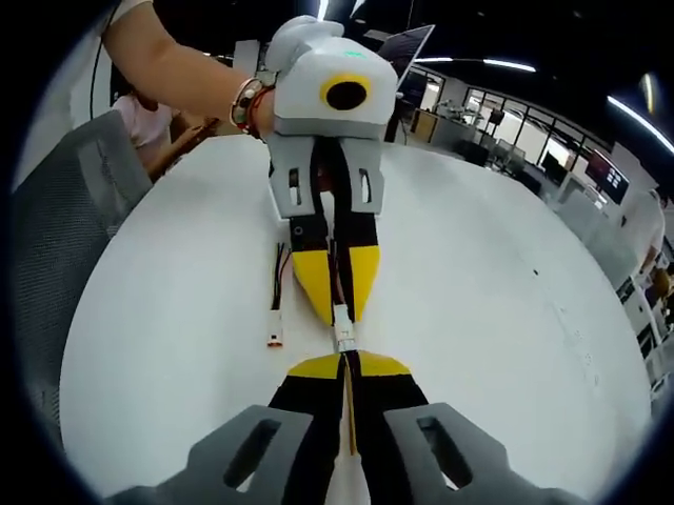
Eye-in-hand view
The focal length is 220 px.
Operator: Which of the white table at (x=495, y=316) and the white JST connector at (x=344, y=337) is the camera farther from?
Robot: The white table, I'd say.
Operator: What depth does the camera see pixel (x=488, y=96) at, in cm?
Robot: It's 377.2 centimetres away.
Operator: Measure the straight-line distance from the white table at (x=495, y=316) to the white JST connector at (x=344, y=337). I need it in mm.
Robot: 158 millimetres
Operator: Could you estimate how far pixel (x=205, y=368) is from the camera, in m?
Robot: It's about 0.110 metres away.
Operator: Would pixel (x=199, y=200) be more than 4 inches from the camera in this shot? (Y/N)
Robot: Y
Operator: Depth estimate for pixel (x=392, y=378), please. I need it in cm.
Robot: I'd say 7.7 centimetres.
